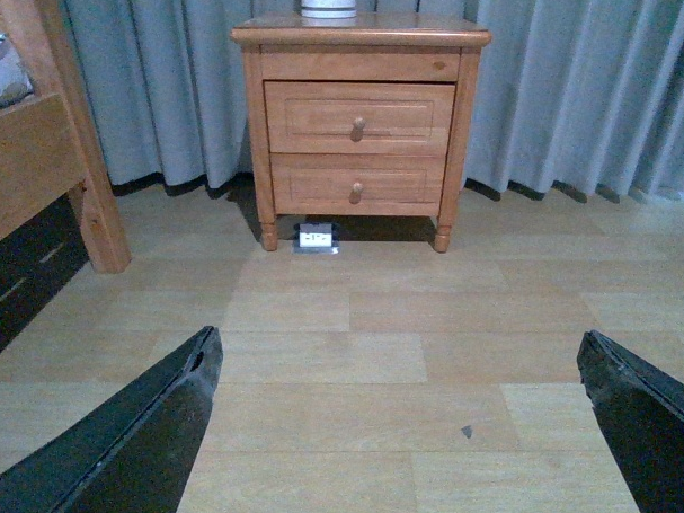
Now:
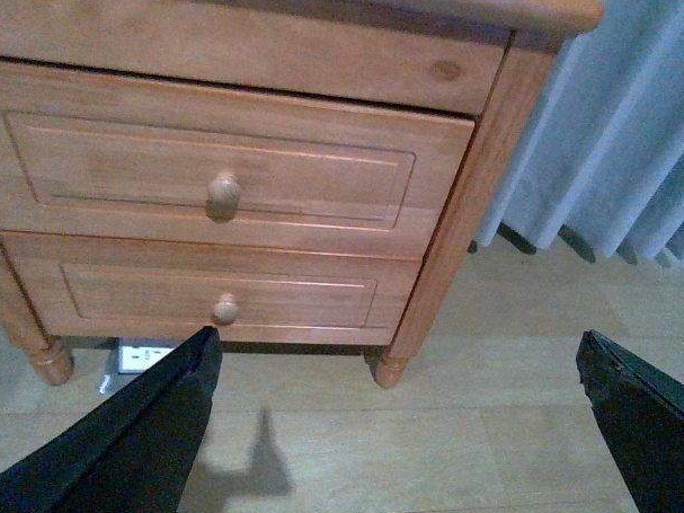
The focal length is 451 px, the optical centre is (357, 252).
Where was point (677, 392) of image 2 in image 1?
on the gripper
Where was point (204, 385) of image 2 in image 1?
on the gripper
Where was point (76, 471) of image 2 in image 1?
on the gripper
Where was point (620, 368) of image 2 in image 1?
on the gripper
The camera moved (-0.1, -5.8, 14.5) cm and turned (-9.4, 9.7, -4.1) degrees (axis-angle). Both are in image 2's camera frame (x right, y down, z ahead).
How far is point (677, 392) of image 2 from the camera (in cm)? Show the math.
Match in image 1: it moves with the camera, so can't triangulate
Estimated depth ≈ 7.8 cm
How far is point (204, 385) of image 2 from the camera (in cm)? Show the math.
Match in image 1: it moves with the camera, so can't triangulate
Estimated depth ≈ 9.1 cm
